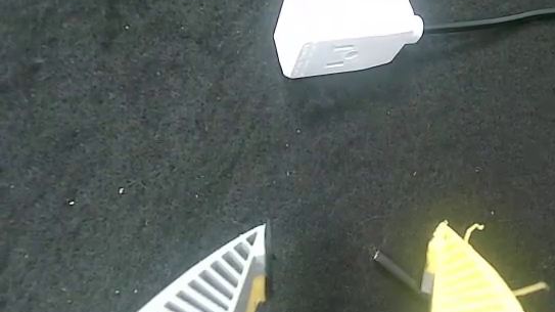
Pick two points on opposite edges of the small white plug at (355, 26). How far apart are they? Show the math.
True size ≈ 5.8 cm
Edges: (274, 37), (420, 19)
Size in pixels = √((420 - 274)² + (37 - 19)²) = 147 px
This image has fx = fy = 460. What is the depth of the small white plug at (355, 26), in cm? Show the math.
Depth = focal length · true size / size in pixels = 460 · 5.8 / 147 = 18.1 cm
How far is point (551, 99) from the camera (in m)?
0.217
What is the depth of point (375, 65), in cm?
20.5
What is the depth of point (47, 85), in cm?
17.9
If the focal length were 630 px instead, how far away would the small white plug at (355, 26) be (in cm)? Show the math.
Depth = focal length · true size / size in pixels = 630 · 5.8 / 147 = 24.9 cm
